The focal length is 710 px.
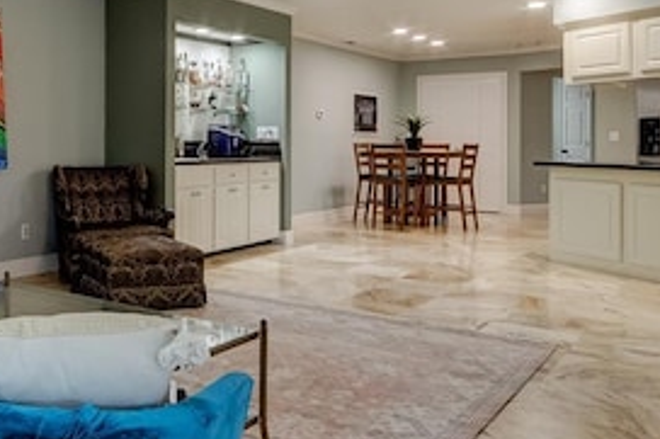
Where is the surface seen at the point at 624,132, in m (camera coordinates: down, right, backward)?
(-0.85, 2.60, -7.20)

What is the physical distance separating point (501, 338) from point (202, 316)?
1.73 meters

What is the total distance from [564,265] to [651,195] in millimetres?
1024

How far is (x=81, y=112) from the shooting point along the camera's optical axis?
5.81 meters

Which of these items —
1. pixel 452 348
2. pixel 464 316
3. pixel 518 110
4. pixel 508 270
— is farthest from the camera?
pixel 518 110

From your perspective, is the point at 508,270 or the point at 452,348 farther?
the point at 508,270

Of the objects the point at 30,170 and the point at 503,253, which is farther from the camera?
the point at 503,253

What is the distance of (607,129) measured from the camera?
737 cm

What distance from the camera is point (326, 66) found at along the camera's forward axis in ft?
32.3

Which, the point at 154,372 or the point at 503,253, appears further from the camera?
the point at 503,253

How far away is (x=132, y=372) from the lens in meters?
1.36

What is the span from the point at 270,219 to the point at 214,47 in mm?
1966

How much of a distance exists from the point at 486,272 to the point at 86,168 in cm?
348

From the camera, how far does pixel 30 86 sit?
207 inches

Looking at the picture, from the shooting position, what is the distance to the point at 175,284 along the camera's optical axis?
473 centimetres

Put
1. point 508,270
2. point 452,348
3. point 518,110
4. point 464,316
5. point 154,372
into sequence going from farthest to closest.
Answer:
1. point 518,110
2. point 508,270
3. point 464,316
4. point 452,348
5. point 154,372

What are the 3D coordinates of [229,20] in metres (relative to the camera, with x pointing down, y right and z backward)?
(-1.87, -0.95, -6.51)

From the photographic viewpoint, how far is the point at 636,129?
278 inches

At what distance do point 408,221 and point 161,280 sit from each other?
5.61m

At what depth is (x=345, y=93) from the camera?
10.4m

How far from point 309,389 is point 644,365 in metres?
1.80

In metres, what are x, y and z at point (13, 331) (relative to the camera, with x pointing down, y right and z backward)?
(0.24, -0.68, -1.46)

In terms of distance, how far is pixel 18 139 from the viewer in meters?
5.21
